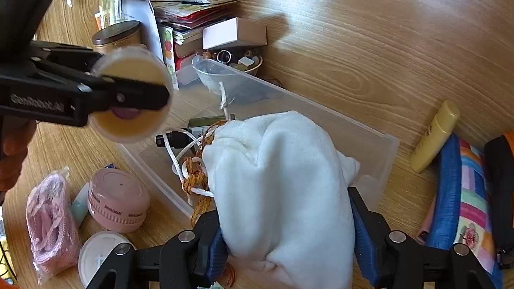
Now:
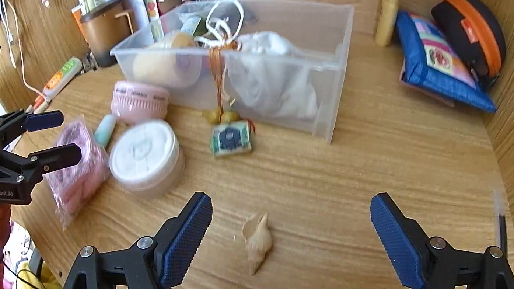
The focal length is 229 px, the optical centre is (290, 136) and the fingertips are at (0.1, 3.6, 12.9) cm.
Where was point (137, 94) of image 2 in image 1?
[111, 210]
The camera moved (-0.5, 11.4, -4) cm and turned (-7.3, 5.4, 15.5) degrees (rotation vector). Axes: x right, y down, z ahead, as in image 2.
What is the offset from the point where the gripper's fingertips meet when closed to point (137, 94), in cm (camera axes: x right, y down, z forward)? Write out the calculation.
Match in image 1: (111, 210)
Lens distortion: too large to triangulate
Depth ≈ 16.4 cm
Right of the camera ≈ -13.3 cm
Down from the camera ≈ -3.6 cm
Offset = (right, down, depth) − fingertips = (-13.3, -3.6, 16.4) − (0.1, 3.6, 12.9) = (-13.4, -7.2, 3.5) cm
Between the fingers? no
